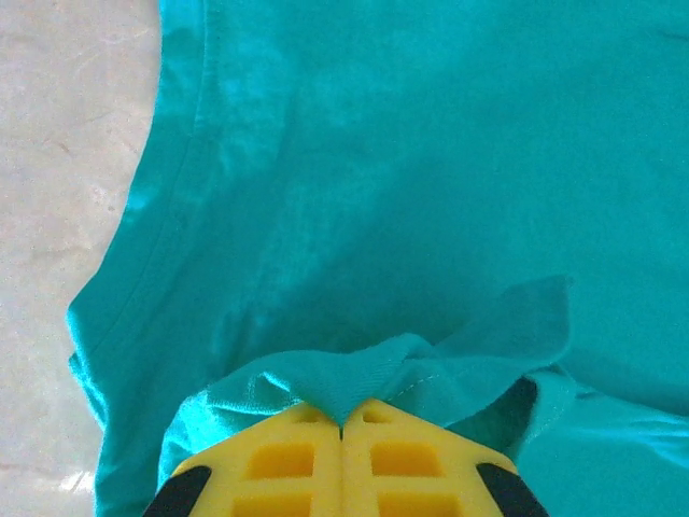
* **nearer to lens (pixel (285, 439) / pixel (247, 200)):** pixel (285, 439)
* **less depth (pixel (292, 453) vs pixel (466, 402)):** pixel (292, 453)
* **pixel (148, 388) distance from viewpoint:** 16.1 cm
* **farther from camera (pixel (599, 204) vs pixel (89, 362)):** pixel (599, 204)
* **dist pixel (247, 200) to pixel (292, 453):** 12.0 cm
